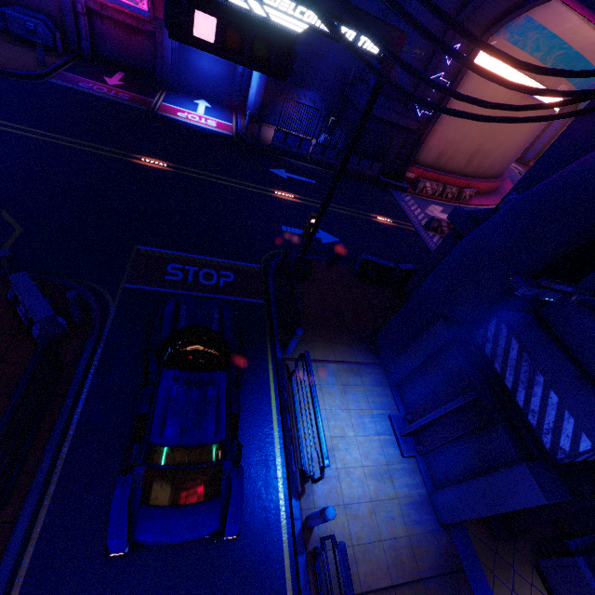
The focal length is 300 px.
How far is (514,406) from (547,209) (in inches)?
163

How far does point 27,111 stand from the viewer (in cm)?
1291

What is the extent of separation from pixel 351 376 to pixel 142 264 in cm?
736

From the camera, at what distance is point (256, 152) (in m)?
18.0

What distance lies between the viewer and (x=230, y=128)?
19125mm

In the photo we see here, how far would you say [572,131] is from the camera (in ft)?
25.8

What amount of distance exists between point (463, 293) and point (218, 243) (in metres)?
8.33

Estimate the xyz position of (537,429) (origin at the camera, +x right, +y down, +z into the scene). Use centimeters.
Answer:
(470, 259, 582)

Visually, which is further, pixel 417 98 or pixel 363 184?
pixel 363 184

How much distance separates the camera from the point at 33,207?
30.9ft

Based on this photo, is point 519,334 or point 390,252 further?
point 390,252

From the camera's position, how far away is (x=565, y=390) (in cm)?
550

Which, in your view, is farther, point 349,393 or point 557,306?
point 349,393

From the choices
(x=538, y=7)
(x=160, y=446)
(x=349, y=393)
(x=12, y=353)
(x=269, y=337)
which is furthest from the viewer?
(x=538, y=7)

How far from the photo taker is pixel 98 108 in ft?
49.7

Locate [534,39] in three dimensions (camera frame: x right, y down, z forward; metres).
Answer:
(13.81, -15.05, 17.36)

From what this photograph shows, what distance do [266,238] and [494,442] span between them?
994 cm

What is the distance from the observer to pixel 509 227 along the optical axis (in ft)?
21.4

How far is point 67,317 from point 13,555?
4.57m

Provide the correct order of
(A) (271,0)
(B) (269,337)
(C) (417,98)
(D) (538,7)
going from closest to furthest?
(C) (417,98), (A) (271,0), (B) (269,337), (D) (538,7)

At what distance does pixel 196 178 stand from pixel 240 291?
23.2 ft

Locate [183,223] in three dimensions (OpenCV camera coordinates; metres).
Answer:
(-4.35, -2.82, 11.35)

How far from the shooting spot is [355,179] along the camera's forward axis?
67.1 feet
